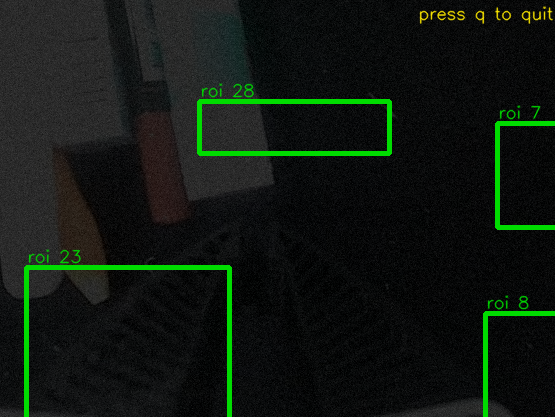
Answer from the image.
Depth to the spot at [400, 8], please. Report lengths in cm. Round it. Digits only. 14
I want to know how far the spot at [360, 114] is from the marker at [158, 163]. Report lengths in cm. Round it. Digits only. 5
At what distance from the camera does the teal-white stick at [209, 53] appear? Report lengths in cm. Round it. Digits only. 13
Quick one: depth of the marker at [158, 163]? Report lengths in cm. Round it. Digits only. 13
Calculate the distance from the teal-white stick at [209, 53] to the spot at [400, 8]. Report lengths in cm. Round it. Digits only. 5
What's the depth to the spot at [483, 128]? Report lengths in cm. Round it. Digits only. 14
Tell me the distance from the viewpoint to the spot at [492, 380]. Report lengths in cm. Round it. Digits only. 14
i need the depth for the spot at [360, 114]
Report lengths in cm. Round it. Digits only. 14
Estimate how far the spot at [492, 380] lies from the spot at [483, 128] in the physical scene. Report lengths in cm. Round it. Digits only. 6
